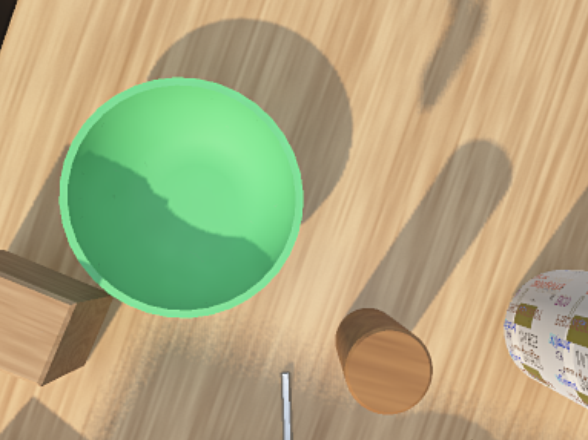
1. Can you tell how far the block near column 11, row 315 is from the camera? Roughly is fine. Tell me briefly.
The block near column 11, row 315 sits about 22 centimetres away.
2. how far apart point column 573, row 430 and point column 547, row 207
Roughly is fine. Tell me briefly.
Best guess: 10 centimetres.
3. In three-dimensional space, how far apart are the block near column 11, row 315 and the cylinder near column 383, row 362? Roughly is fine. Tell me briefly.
About 13 centimetres apart.
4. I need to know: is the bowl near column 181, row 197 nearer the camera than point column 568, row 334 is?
No.
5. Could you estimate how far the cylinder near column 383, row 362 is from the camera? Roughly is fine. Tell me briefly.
Depth: 18 centimetres.
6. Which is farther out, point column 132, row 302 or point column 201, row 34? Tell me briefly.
Farther: point column 201, row 34
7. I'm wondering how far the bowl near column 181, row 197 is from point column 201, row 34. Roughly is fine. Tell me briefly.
~7 centimetres
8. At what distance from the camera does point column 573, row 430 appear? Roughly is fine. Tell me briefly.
Close to 25 centimetres.
